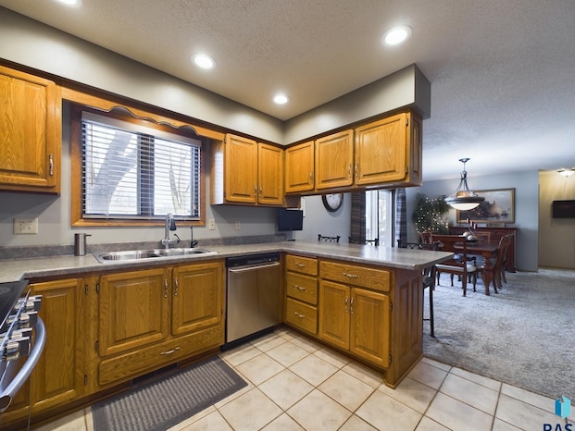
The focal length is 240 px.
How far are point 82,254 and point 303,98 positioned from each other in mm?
2495

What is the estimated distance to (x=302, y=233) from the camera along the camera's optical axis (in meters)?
3.74

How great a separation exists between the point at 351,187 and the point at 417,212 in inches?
227

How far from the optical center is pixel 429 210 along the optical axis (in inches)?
279

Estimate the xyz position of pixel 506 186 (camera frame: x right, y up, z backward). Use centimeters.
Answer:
(558, 74, -615)

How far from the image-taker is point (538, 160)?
4942mm

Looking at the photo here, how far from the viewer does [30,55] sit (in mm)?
1627

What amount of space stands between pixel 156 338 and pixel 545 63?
3.81 meters

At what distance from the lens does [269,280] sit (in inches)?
98.9

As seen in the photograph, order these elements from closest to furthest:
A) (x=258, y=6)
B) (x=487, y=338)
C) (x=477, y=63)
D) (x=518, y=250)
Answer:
(x=258, y=6) < (x=477, y=63) < (x=487, y=338) < (x=518, y=250)

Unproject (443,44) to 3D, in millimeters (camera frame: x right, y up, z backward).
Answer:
(1170, 1276, -1816)

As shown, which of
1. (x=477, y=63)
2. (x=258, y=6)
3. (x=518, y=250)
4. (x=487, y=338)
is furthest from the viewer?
(x=518, y=250)

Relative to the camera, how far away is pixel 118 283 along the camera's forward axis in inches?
65.3

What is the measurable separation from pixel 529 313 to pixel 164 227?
4.60 m

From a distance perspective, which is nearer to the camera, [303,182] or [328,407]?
[328,407]

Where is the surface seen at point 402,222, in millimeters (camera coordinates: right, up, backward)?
(3181, -191, -6712)

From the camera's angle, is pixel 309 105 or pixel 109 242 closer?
pixel 109 242

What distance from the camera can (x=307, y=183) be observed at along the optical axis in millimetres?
2945

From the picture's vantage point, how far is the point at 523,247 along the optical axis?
5.87m

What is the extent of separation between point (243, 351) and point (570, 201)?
8499 mm

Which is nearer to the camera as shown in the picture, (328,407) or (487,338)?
(328,407)

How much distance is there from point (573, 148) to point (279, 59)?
5.43 m

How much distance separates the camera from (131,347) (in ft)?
5.63
